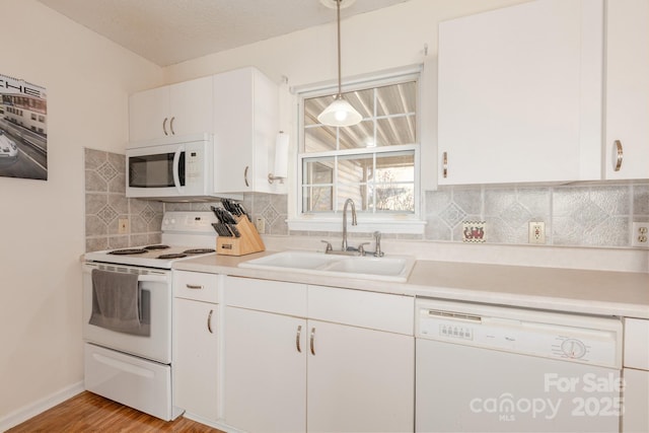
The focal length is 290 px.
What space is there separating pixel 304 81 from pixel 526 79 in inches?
54.1

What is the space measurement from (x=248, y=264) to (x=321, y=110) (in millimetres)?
1337

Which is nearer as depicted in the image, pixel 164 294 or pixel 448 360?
pixel 448 360

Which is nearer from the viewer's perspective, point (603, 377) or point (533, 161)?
point (603, 377)

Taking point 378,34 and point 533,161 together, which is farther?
point 378,34

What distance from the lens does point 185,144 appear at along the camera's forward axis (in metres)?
2.04

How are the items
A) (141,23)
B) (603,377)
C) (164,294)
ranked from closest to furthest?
(603,377)
(164,294)
(141,23)

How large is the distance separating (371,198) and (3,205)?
216cm

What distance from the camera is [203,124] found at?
81.1 inches

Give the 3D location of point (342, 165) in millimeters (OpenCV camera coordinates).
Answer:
(131, -373, 2156)

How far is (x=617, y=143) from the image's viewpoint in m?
1.18

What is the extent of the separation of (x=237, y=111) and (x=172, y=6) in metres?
0.73

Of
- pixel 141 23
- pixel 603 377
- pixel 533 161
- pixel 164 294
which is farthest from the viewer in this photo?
pixel 141 23

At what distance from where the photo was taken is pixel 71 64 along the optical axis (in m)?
1.94

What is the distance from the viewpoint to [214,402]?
1.60 m

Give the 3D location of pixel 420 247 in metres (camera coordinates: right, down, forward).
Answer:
(0.60, 0.20, 1.82)

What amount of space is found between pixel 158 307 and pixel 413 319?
4.62 ft

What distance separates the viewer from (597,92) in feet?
3.96

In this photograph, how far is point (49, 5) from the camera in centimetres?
182

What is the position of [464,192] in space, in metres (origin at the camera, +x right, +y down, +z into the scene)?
(0.84, -0.15, 1.75)

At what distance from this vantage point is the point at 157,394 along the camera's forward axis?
1.69m

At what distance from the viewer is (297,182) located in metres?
2.21

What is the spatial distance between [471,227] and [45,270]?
2.61 metres
